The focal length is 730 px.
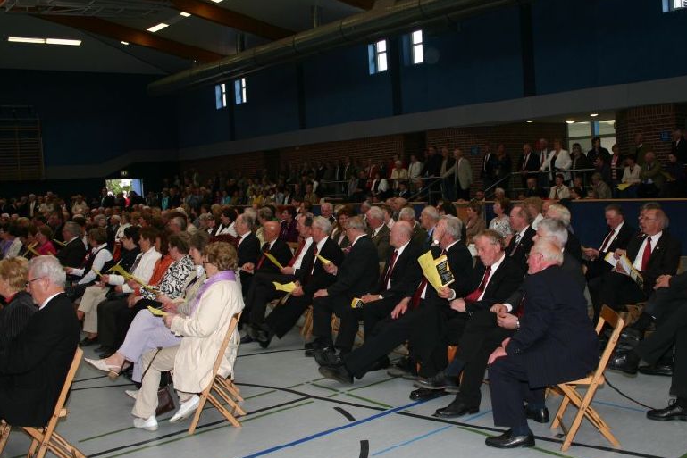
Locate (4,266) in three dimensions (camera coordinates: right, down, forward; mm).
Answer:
(-2459, 272, 5433)

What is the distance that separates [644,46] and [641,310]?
1050 cm

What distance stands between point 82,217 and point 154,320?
6413mm

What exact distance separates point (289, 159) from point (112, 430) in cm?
2122

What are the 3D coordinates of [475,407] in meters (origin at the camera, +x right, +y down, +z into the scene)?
(0.99, 1.34, 5.48)

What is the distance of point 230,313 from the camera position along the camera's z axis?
561 centimetres

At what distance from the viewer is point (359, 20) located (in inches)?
667

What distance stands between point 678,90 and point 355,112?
10.5 meters

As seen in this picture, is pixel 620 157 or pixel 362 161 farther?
pixel 362 161

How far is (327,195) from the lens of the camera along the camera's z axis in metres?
22.1

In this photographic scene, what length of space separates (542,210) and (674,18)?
8746 millimetres

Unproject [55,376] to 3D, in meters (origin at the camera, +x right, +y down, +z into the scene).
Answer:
(-1.79, 0.92, 4.66)

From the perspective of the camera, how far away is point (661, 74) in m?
15.2

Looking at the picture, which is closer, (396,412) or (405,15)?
(396,412)

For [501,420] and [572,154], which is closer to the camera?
[501,420]

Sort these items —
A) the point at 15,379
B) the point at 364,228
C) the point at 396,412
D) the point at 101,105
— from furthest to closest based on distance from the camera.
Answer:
the point at 101,105, the point at 364,228, the point at 396,412, the point at 15,379

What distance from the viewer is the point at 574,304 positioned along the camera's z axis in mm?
4675

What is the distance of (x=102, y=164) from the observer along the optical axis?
100ft

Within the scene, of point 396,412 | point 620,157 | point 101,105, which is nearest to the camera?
point 396,412

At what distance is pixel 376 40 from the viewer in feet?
56.7

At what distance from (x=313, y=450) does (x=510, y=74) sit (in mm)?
14946

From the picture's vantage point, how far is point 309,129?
24.6m

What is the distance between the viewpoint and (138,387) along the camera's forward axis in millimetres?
7091
